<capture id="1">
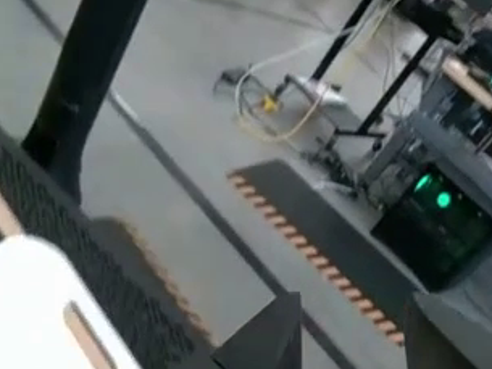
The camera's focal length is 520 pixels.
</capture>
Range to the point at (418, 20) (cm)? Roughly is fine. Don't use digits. Two hundred eighty-four centimetres
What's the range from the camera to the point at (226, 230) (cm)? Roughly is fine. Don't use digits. Two hundred five centimetres
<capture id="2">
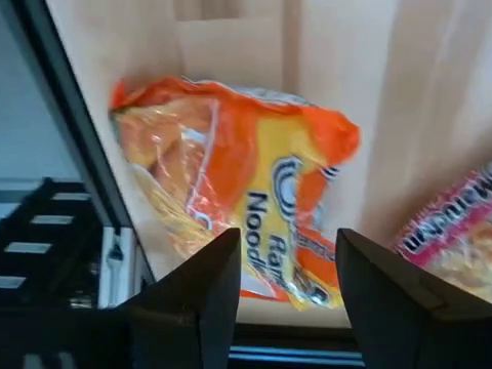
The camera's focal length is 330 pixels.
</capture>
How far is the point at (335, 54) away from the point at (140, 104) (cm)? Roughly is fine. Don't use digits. Nine centimetres
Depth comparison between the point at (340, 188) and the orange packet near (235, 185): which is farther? The point at (340, 188)
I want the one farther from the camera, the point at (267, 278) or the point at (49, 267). The point at (49, 267)
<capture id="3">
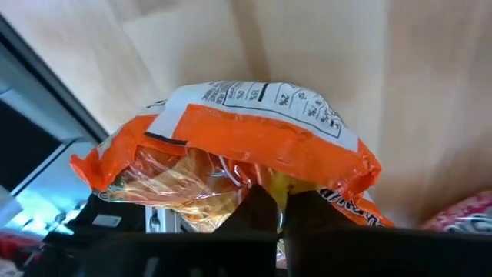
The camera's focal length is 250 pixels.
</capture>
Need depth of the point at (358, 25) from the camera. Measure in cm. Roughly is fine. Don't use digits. Seven centimetres
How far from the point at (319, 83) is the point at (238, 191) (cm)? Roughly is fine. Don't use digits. Five centimetres
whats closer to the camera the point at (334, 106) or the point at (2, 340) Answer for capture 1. The point at (2, 340)
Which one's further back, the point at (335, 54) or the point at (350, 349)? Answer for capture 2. The point at (350, 349)
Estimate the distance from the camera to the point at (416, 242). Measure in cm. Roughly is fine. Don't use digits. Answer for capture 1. Two hundred fifty-two centimetres
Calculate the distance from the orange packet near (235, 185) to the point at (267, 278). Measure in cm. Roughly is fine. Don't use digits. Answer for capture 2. Five centimetres
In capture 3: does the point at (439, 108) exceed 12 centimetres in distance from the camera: No
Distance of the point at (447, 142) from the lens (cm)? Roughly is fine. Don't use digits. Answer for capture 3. Nine centimetres
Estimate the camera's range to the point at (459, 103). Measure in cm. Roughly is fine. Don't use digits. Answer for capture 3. Eight centimetres
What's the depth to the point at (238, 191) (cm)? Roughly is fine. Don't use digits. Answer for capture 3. Nine centimetres
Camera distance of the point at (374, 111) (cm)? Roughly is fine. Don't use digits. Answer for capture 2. Fifteen centimetres
